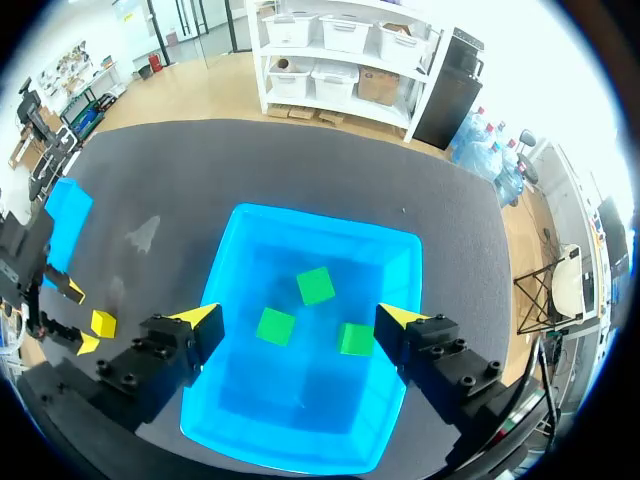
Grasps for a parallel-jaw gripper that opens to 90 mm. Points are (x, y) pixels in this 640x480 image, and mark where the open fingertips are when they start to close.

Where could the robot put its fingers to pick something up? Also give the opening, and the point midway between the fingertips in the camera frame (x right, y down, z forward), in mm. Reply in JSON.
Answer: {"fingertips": [[255, 317], [303, 334]], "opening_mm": 51, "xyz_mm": [-28, 91, 192]}

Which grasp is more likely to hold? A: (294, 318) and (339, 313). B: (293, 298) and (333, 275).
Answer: B

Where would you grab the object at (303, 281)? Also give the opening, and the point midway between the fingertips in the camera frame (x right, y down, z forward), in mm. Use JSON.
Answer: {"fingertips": [[290, 296], [338, 281]], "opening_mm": 51, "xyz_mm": [8, 56, 207]}

